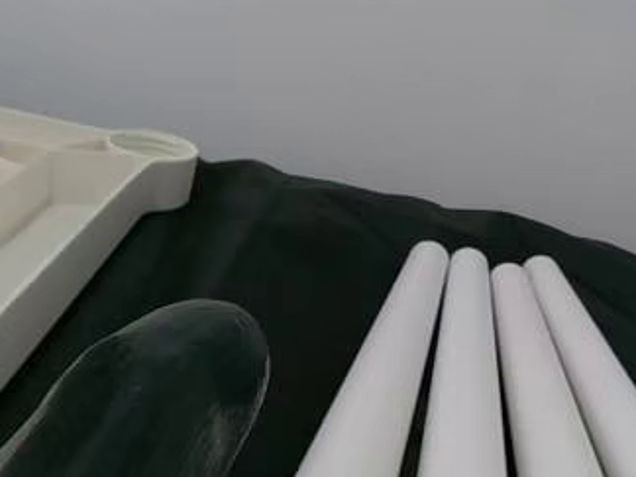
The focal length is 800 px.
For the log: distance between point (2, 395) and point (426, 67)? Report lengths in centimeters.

35.5 cm

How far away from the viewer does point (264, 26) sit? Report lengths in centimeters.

54.7 cm

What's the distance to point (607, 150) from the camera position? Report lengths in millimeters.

539 mm

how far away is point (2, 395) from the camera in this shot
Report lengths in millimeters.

288 mm

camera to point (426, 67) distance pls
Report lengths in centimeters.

54.0 cm

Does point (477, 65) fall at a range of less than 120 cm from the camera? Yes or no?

yes

